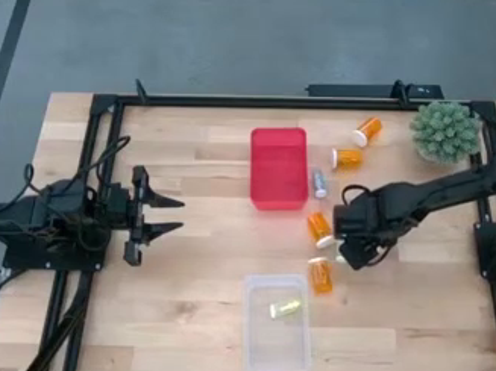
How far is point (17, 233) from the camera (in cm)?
92.3
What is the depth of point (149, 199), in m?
0.890
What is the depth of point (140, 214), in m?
0.893
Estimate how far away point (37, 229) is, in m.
0.857
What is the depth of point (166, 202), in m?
0.896
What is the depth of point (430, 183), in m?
0.775
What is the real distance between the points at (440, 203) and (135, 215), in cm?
53.1
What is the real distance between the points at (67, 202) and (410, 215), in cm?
56.3
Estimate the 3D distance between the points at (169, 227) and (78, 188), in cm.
17.1
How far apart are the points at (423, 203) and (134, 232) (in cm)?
50.2
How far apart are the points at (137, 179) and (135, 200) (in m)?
0.039
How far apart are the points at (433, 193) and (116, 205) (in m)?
0.523
